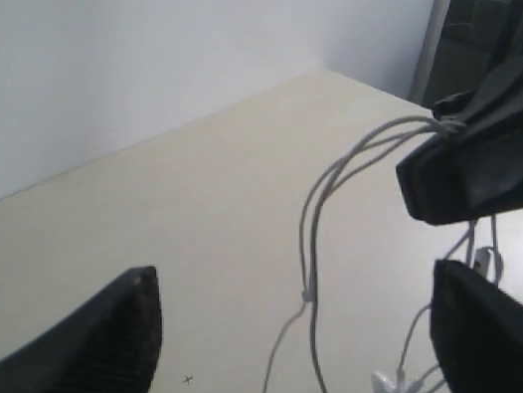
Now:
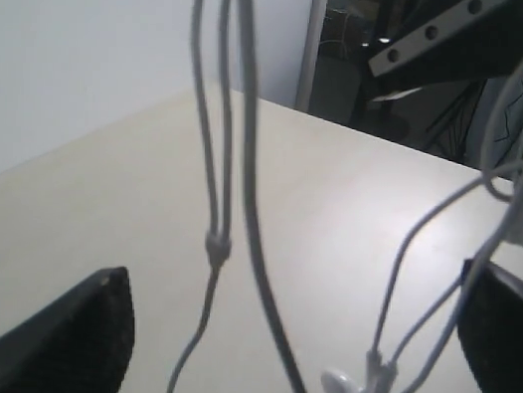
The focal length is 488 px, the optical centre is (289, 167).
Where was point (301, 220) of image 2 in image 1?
[396, 207]
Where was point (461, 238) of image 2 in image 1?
out of view
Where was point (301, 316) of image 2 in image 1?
[384, 294]
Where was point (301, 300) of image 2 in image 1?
[385, 280]
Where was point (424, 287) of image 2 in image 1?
[511, 286]
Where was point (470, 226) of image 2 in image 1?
out of view
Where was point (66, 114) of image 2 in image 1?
[197, 92]
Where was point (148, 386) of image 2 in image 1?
[245, 329]
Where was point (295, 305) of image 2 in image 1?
[379, 284]
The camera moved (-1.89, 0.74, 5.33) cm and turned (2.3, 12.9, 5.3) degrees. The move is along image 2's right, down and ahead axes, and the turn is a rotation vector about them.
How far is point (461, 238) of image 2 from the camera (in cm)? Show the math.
Match in image 1: out of view, so can't triangulate
Estimated depth ~ 70.7 cm
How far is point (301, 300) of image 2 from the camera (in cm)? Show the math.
Match in image 1: (385, 280)
Lens distortion: small
Without the rotation = (385, 280) rotated by (-2.3, -12.9, -5.3) degrees = (285, 294)
Shift in x = 285 - 301 = -16 px
Pixels from centre = 285 - 289 = -4 px
Depth = (focal length * move right - pixels from centre * move ahead) / shift = (488 * (-1.89) - (-4) * 5.33) / (-16) = (-922.32 - (-21.32)) / (-16) = -901 / (-16) = 56.3 cm
